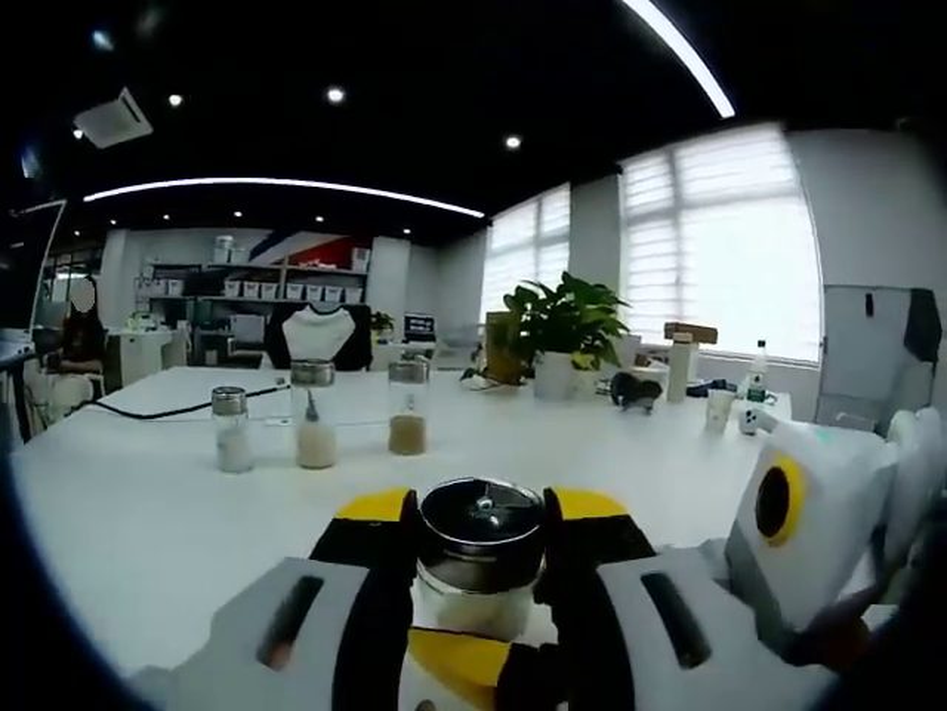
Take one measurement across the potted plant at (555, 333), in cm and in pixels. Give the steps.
Physical span: about 33.0 cm
Edge pixels: (519, 356), (617, 297)
Span in pixels = sqrt((617 - 519)^2 + (356 - 297)^2) = 114 px
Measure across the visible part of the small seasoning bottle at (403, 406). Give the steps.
Physical span: about 4.9 cm
Edge pixels: (389, 406), (426, 406)
Span in pixels = 426 - 389 = 37 px
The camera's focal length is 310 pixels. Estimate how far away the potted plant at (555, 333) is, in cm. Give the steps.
Distance from the camera = focal length * physical span / span in pixels = 310 * 33.0 / 114 = 89.7 cm
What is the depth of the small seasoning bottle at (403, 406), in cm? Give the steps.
Distance from the camera = focal length * physical span / span in pixels = 310 * 4.9 / 37 = 41.1 cm
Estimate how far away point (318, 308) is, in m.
1.14
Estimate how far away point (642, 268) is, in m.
2.24
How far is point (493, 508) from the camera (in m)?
0.10
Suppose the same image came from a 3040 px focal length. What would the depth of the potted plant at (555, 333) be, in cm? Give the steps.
Distance from the camera = focal length * physical span / span in pixels = 3040 * 33.0 / 114 = 880.0 cm
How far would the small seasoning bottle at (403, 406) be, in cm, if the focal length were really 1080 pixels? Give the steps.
Distance from the camera = focal length * physical span / span in pixels = 1080 * 4.9 / 37 = 143.0 cm
